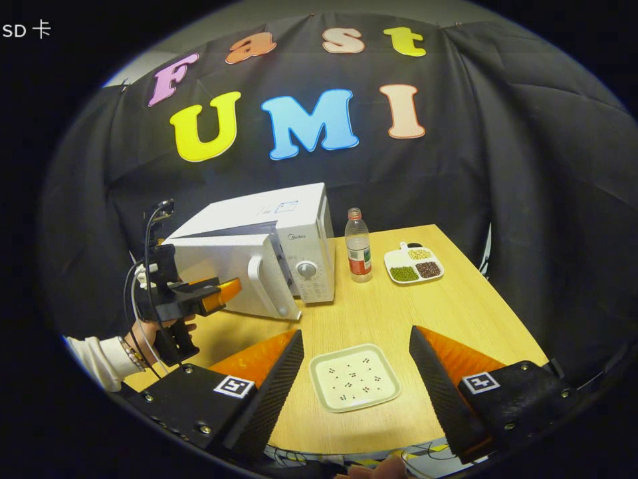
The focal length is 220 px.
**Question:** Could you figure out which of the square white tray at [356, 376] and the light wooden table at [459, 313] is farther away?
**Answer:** light wooden table

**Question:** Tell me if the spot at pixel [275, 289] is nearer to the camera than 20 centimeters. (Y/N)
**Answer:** N

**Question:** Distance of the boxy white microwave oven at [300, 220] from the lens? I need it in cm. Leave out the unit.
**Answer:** 39.4

